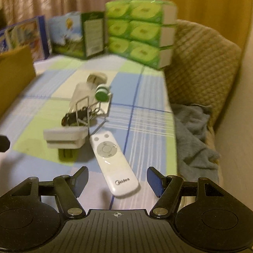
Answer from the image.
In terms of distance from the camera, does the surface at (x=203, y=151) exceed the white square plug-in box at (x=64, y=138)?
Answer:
Yes.
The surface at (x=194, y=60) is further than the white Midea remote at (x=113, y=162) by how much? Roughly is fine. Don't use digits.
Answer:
Three hundred sixty-four millimetres.
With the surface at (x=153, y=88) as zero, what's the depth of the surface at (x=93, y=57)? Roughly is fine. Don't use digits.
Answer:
One hundred fifty-three millimetres.
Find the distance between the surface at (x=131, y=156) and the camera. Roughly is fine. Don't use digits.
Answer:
Two hundred thirty-eight millimetres.
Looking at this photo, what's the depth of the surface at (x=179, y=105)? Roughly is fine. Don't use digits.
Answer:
Six hundred eighty-two millimetres.
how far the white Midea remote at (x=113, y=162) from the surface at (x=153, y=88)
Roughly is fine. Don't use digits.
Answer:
Two hundred sixty-four millimetres.
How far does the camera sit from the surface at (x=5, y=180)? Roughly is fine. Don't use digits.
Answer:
One hundred seventy-eight millimetres.
